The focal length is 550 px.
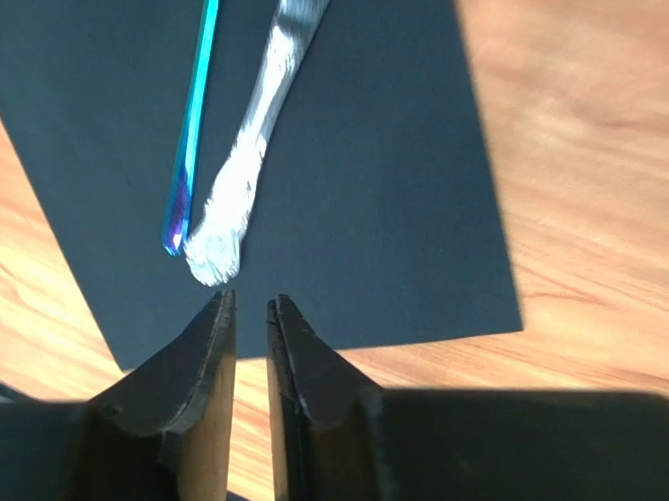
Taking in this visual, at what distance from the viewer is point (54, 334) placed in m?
0.29

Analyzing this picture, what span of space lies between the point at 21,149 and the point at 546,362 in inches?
9.81

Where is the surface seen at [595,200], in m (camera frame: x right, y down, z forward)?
(0.089, -0.017, 0.205)

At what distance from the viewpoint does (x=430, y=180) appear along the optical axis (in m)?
0.21

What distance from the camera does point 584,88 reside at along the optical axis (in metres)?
0.19

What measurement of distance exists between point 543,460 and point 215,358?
70mm

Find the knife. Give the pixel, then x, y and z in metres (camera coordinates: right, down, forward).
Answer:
[269, 70], at (-0.025, -0.068, 0.203)

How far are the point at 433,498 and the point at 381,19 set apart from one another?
0.18 meters

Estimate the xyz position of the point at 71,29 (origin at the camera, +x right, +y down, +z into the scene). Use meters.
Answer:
(-0.108, -0.092, 0.210)

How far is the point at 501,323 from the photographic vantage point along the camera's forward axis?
0.23m

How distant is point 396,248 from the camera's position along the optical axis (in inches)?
8.88

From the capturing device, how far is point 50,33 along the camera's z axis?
0.696 feet

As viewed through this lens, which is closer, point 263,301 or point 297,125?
point 297,125

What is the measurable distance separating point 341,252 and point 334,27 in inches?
3.46

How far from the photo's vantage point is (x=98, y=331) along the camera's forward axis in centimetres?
27.9

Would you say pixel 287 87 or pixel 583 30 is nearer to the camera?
pixel 583 30

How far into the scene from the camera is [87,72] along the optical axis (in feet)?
0.71

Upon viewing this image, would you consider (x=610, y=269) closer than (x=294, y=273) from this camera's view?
Yes
